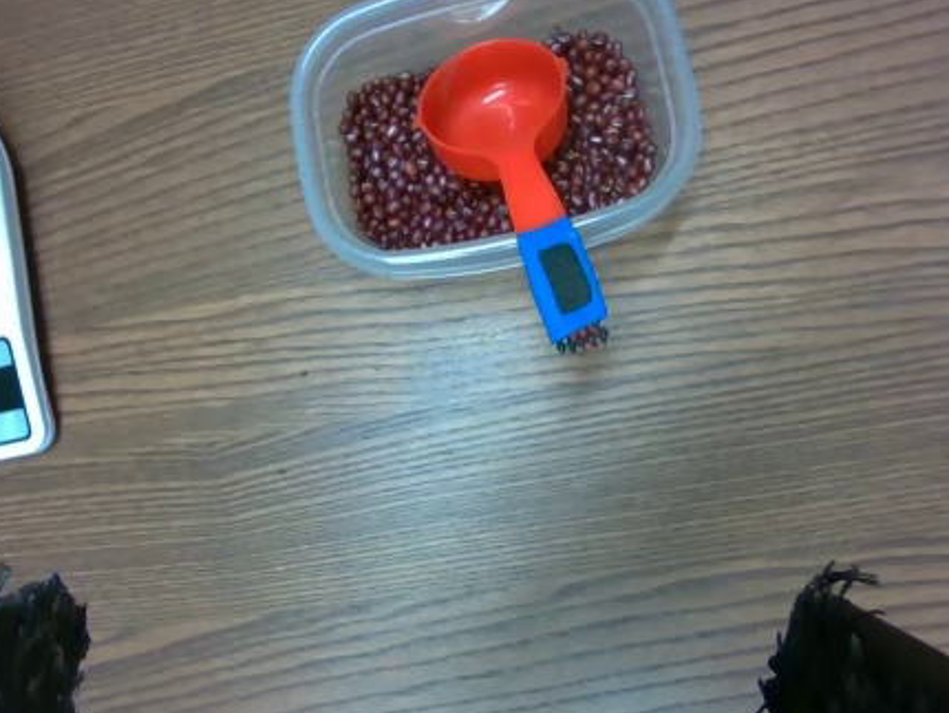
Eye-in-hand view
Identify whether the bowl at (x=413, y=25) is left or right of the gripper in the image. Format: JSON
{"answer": "left"}
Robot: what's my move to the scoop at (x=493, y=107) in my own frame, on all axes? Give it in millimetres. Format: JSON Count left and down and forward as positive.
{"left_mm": -23, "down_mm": -41, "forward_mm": 279}
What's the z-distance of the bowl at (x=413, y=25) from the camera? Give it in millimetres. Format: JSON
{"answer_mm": 302}
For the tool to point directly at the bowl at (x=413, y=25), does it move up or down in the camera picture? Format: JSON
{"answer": "up"}
